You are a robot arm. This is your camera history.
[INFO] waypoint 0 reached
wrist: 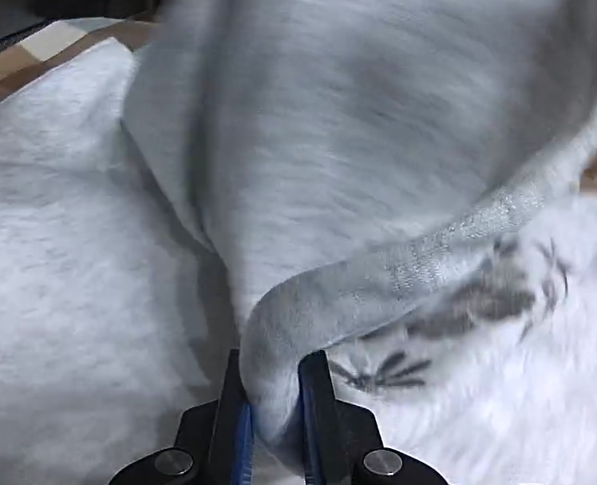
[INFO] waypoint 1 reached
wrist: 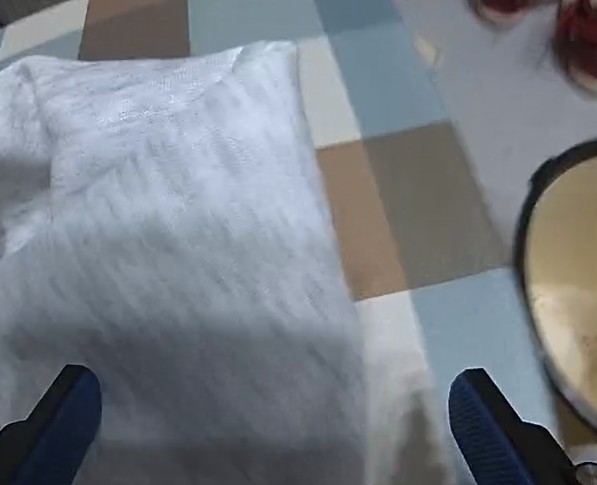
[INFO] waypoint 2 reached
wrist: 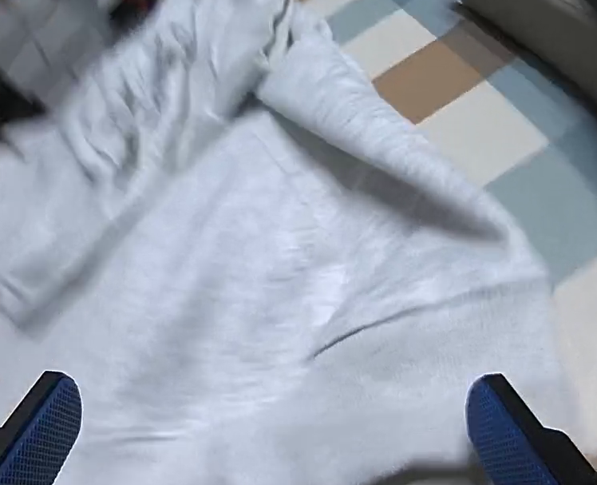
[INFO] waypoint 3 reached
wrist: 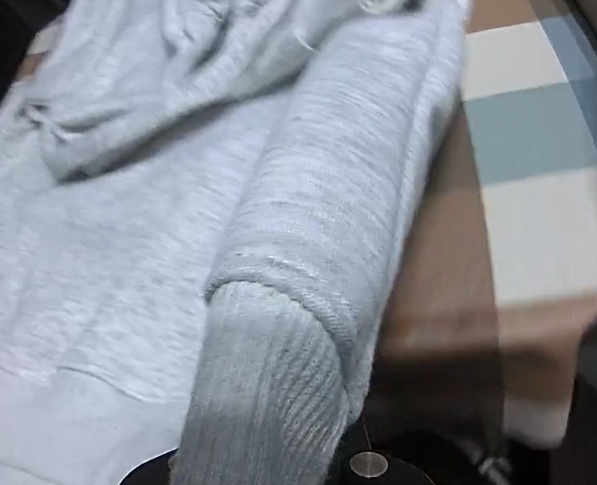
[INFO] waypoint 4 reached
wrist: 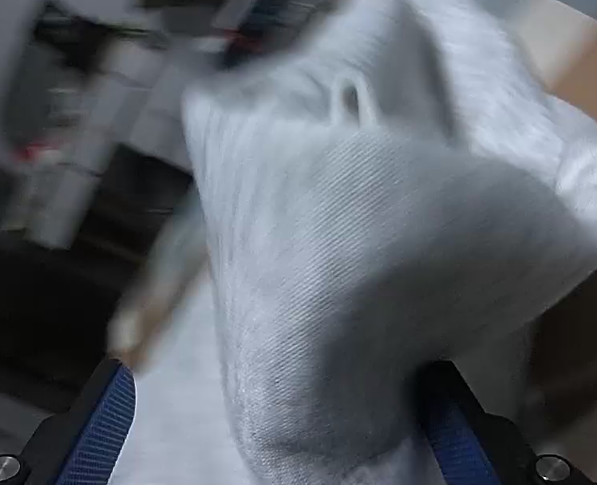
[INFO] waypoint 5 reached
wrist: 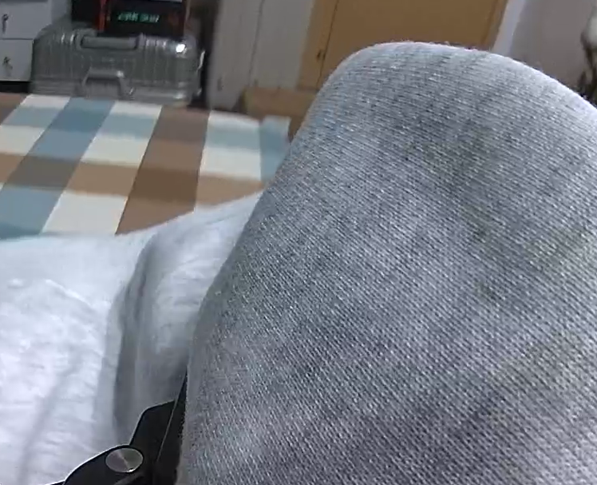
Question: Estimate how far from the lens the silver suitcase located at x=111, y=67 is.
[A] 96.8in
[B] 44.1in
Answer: B

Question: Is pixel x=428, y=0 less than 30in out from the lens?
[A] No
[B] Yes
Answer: A

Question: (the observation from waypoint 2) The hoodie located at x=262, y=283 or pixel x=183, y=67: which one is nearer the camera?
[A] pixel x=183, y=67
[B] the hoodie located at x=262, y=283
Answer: B

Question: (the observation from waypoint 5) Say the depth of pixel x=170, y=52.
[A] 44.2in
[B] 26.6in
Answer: A

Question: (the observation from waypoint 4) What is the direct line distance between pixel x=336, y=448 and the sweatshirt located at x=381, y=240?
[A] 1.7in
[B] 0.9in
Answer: A

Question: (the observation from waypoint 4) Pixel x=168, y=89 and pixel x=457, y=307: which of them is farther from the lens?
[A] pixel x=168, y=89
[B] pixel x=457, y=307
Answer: A

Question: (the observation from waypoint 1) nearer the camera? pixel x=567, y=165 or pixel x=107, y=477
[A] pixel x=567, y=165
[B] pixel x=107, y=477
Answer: B

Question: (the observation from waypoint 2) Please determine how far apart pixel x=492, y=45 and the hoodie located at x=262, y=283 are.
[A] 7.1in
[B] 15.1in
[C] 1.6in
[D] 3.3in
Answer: A

